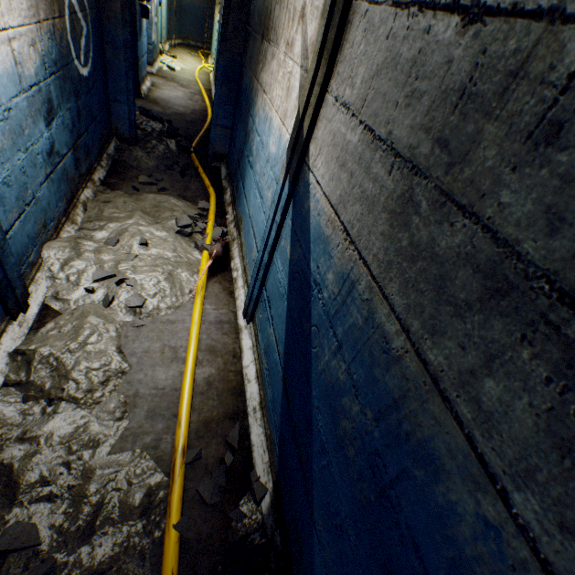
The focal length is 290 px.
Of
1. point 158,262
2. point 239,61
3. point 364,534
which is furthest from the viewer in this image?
point 239,61

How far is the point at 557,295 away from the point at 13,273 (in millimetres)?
2670

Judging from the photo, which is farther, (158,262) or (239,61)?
(239,61)

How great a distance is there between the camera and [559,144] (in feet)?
1.67

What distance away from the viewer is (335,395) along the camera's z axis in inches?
46.2

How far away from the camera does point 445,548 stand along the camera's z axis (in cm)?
67

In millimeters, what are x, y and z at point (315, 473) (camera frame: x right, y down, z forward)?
(125, 822, 1284)

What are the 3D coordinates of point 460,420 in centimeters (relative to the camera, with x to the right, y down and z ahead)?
(39, 30, 66)

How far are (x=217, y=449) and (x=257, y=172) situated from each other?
2.30 m

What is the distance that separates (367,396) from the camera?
98 centimetres

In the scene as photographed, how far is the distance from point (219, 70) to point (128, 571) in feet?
17.0

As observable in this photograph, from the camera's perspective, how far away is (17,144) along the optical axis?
1.99 m

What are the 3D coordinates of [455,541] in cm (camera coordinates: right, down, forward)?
(37, 57, 65)

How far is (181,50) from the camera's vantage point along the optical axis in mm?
12053

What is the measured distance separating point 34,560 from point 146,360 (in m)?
1.14

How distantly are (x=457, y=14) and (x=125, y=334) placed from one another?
256 centimetres

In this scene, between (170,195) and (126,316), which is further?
(170,195)

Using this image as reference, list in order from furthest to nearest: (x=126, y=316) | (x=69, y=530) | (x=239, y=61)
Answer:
(x=239, y=61) → (x=126, y=316) → (x=69, y=530)

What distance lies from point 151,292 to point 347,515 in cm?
222

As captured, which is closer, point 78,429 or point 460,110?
point 460,110

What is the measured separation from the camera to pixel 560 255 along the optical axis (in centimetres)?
50

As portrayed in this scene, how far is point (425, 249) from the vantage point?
2.57ft

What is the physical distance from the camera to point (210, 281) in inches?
119
